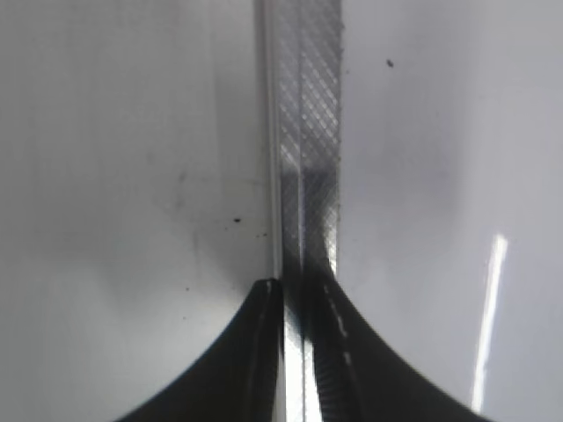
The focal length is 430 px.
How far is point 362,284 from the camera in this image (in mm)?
117

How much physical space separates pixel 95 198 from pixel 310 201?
53mm

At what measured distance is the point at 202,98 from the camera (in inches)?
3.83

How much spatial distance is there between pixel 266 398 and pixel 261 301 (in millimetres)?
21

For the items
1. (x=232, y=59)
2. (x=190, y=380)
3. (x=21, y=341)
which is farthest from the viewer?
(x=21, y=341)

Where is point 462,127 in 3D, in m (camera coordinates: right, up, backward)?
(0.044, 0.017, -0.107)

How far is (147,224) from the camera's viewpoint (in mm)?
108

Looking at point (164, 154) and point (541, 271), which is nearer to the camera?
point (164, 154)

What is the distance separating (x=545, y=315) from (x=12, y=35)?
159 mm

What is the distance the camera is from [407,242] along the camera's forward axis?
0.11 m

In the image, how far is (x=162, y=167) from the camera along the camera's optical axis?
102 millimetres

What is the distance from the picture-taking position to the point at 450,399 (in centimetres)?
6.6

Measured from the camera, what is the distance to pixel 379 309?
0.394ft

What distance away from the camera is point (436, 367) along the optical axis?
0.429 ft

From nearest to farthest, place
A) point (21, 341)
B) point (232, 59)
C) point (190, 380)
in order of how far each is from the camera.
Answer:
point (190, 380)
point (232, 59)
point (21, 341)

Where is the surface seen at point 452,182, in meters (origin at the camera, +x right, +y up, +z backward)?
(0.044, 0.004, -0.111)

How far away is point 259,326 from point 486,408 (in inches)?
3.77

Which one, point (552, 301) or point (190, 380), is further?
point (552, 301)

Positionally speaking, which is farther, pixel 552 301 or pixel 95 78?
pixel 552 301

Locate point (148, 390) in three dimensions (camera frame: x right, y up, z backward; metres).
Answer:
(-0.039, -0.056, -0.127)

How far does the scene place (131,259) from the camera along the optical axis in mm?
114

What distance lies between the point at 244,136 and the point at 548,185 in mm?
83
